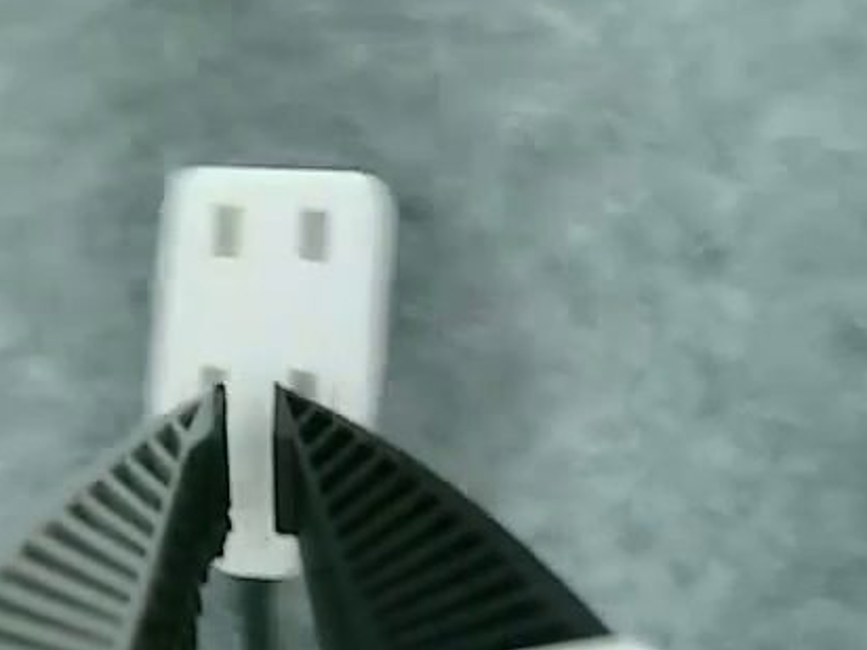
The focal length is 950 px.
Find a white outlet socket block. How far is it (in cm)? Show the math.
Location: (274, 276)
Edges: (250, 577), (283, 168)
Apparent size = √((283 − 250)² + (577 − 168)²) = 410 px
Physical size ≈ 5.8 cm
Depth = focal length × physical size / apparent size = 950 × 5.8 / 410 = 13.4 cm
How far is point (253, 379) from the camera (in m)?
0.132
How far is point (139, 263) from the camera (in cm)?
14.7
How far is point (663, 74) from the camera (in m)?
0.159
